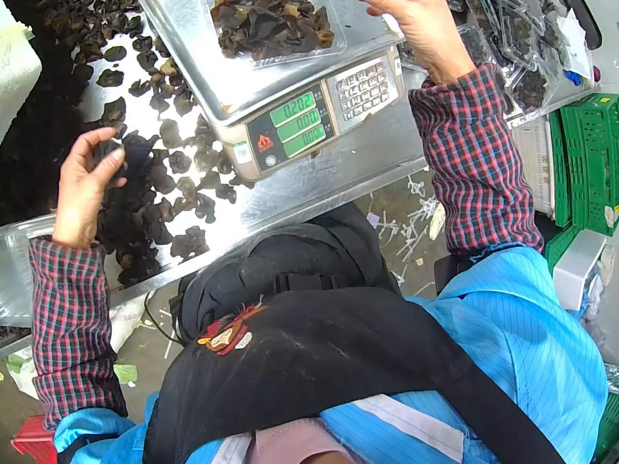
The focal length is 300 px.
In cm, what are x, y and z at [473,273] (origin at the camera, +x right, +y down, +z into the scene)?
(14.6, 3.6, 23.8)

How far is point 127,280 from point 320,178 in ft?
1.27

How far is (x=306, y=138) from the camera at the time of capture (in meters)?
0.46

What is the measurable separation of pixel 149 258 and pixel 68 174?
0.771 feet

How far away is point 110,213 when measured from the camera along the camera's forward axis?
396 millimetres

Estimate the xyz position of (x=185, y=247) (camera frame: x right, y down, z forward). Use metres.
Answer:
(-0.200, 0.025, 0.458)

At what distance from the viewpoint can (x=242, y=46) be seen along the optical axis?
30.9cm

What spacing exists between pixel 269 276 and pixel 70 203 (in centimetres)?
24.1

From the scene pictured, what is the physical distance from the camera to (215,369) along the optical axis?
0.627 ft

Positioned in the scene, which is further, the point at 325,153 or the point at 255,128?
the point at 325,153

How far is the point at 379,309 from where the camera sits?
0.719ft

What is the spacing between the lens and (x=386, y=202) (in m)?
1.48

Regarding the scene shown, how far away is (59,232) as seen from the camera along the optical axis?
0.23m

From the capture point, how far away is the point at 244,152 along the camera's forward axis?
0.42 m

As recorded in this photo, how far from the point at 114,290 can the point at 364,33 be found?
58.8cm

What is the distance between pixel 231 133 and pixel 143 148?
0.15 meters

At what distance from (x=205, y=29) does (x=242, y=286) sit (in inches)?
13.36

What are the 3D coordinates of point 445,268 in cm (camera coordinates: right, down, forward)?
(15.1, 4.0, 30.9)

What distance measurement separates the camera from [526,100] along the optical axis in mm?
601
